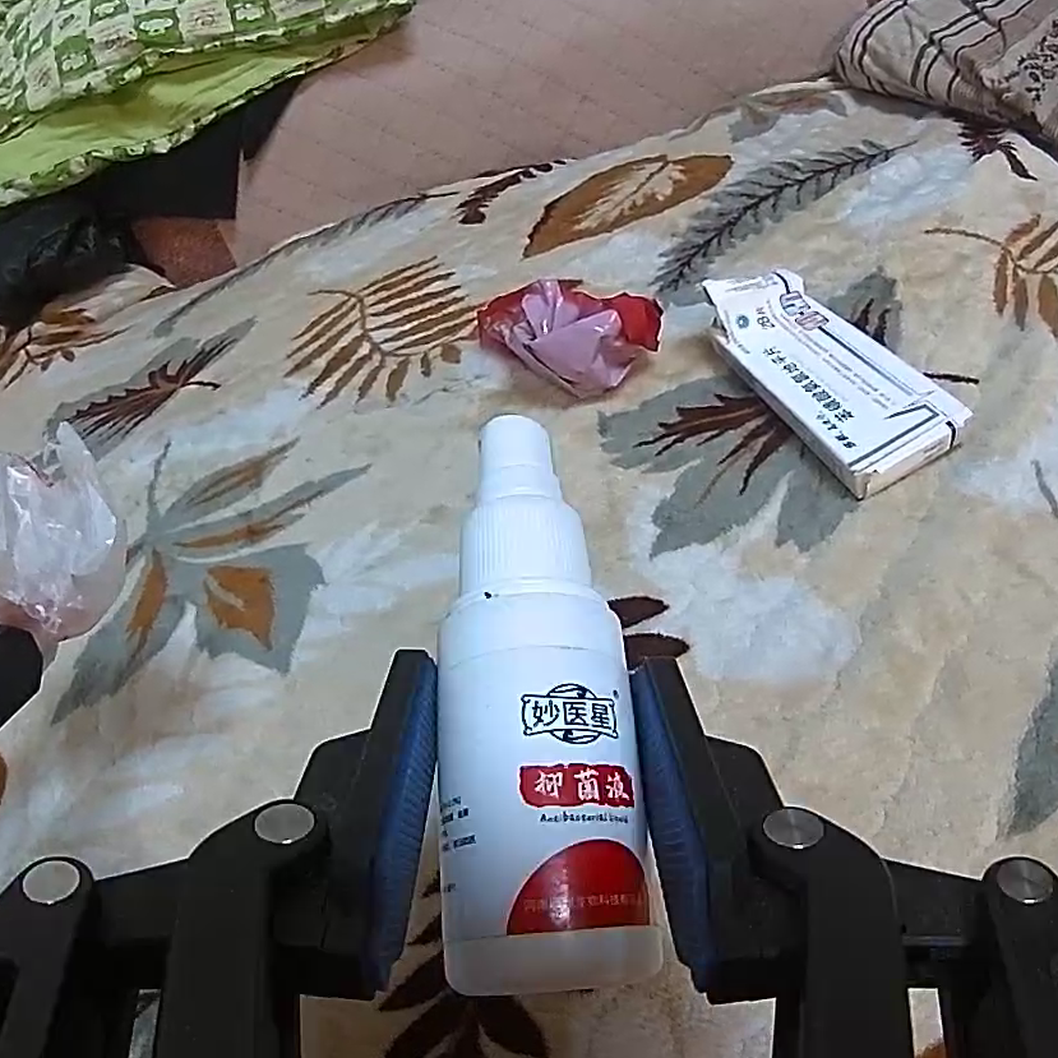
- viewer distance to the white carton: 25.2 cm
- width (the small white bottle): 2.7 cm
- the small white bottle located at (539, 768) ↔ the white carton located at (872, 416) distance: 20.3 cm
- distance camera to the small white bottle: 9.7 cm
